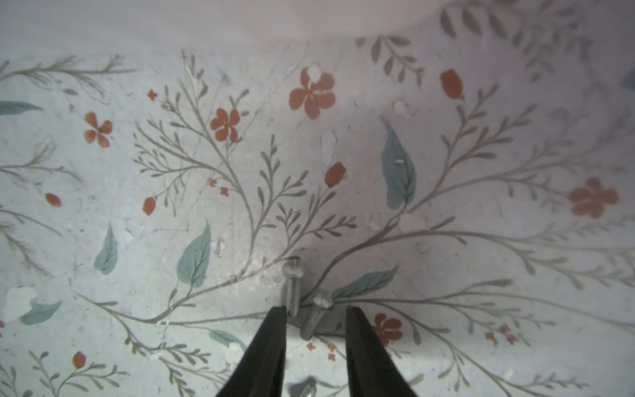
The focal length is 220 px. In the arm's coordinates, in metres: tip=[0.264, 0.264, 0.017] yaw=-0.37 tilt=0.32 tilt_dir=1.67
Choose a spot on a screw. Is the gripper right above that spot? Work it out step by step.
Screw: pixel (322, 299)
Spot straight below the gripper: (317, 312)
Error right in the picture ≈ 0.003 m
Error up in the picture ≈ 0.006 m
Picture right, in the arm's axes = (cos(yaw), sin(yaw)) = (cos(-0.37), sin(-0.37)) = (0.932, -0.362)
Picture up, in the arm's axes = (-sin(yaw), cos(yaw)) = (0.362, 0.932)
Move = error right × picture right + error up × picture up = 0.003 × (0.932, -0.362) + 0.006 × (0.362, 0.932) = (0.005, 0.005) m
Target = tip + move = (0.264, 0.264) + (0.005, 0.005) = (0.269, 0.269) m
Distance to move = √(0.005² + 0.005²) = 0.007 m
Lined up (within 0.02 m)? 0.007 < 0.02, so yes
